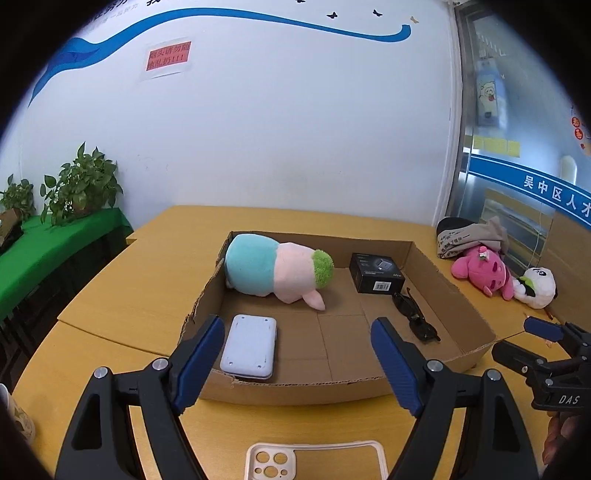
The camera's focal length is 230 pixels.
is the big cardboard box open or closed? It's open at the top.
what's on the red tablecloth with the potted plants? The cloth under the potted plants is green, not red.
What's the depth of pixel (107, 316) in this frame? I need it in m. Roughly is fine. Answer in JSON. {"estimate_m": 0.29}
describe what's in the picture Black gripper arms with blue tips reach toward a cardboard box holding a plush toy, a white case, a small black box and sunglasses on a wooden table, with more plush toys to the right and potted plants on a green-covered table to the left.
